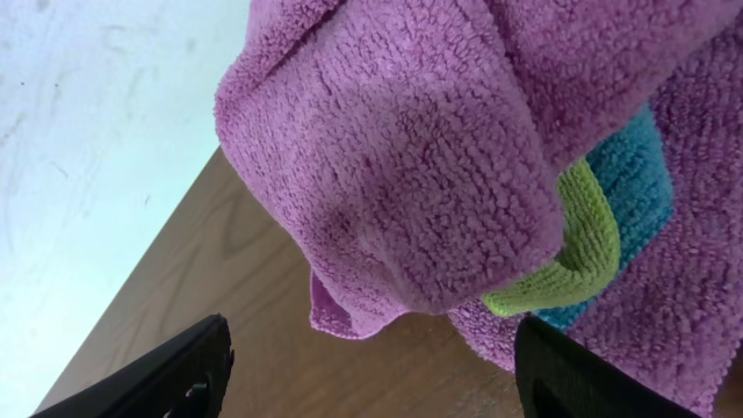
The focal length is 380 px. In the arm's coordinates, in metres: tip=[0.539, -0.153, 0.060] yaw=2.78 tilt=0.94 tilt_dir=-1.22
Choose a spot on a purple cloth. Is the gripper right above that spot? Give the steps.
Purple cloth: at (662, 326)
Going straight down, the gripper lands at: (471, 331)
Gap right in the image ~ 0.055 m
Gap up in the image ~ 0.005 m
Image right, in the arm's axes = (cos(yaw), sin(yaw)) = (cos(2.78), sin(2.78)) = (-0.935, 0.354)
Image up, in the arm's axes = (-sin(yaw), cos(yaw)) = (-0.354, -0.935)
Move = gap right * image right + gap up * image up = 0.055 * (-0.935, 0.354) + 0.005 * (-0.354, -0.935) = (-0.053, 0.015) m
Target = tip + move = (0.539, -0.153) + (-0.053, 0.015) = (0.486, -0.138) m
Length of the move = sqrt((-0.053)**2 + 0.015**2) = 0.055 m
Lined up (within 0.02 m)? 0.055 >= 0.02, so no
